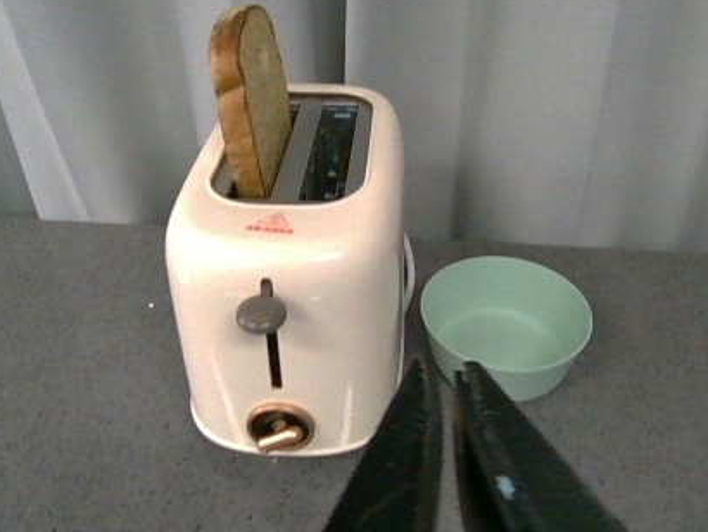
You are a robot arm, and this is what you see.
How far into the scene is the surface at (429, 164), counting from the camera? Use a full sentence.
The surface at (429, 164) has a depth from the camera of 60.8 centimeters.
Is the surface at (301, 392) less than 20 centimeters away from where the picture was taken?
No.
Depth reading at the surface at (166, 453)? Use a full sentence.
Seen from the camera, the surface at (166, 453) lies at a depth of 44.7 centimeters.
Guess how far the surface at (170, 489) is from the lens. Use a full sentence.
The surface at (170, 489) sits 42.4 centimeters from the camera.
